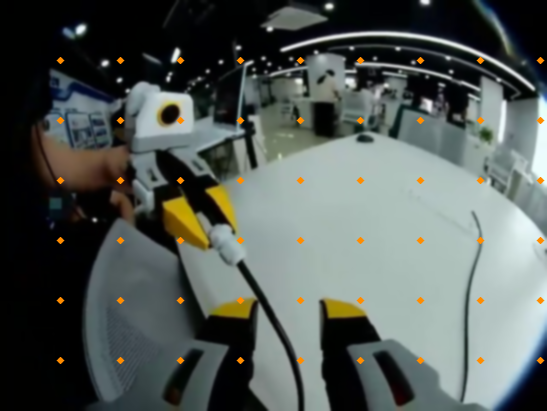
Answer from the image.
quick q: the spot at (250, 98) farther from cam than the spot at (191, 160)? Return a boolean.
True
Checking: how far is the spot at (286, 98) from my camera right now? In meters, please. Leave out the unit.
4.81
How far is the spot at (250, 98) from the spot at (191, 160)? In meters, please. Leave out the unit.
5.71
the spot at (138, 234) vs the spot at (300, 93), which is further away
spot at (300, 93)
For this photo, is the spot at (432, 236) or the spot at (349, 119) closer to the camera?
spot at (432, 236)
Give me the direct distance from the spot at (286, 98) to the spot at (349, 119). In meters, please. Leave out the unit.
3.04
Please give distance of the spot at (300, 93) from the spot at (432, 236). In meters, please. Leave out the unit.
5.78
